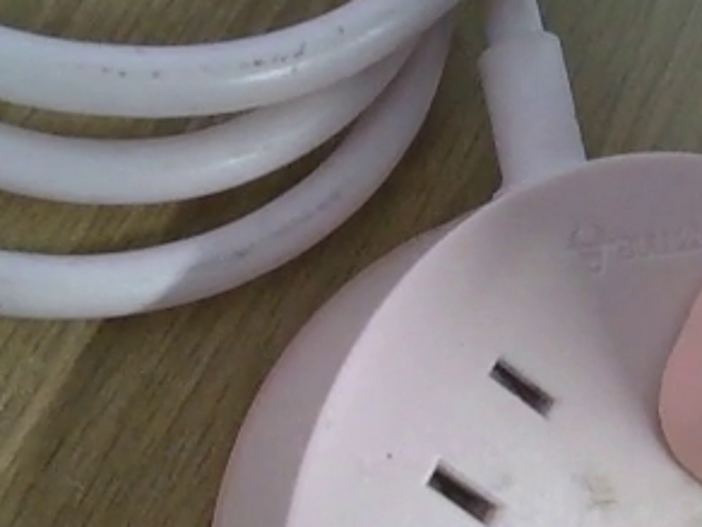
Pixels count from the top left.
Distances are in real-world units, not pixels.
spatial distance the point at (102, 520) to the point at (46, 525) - 0.006 m
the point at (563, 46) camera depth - 0.141 m
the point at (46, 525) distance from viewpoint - 0.102 m
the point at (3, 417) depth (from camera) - 0.103 m
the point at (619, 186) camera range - 0.103 m
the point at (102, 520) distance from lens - 0.104 m
